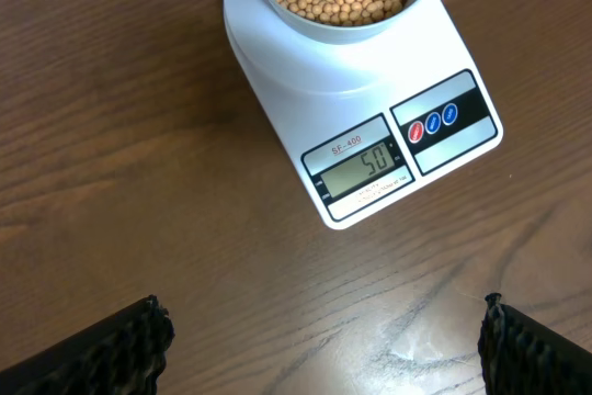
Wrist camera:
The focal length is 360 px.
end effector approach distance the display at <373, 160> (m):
0.172
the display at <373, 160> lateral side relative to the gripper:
right
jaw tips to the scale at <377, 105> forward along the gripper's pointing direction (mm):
187
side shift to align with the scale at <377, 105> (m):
right: 0.035
